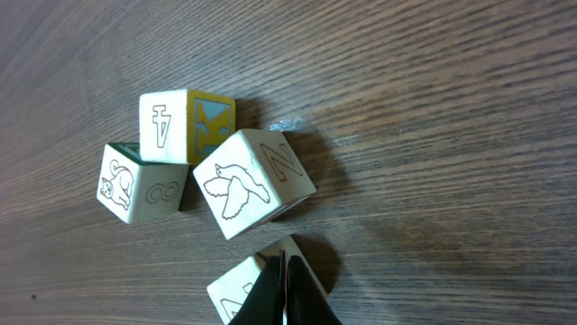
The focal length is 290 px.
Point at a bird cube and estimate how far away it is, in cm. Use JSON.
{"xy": [251, 176], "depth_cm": 10.0}
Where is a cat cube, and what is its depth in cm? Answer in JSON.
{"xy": [141, 185], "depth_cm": 13.3}
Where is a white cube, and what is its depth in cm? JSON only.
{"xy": [229, 289], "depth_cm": 10.8}
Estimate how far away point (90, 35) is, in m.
0.195
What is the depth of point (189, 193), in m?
0.157
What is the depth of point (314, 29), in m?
0.117
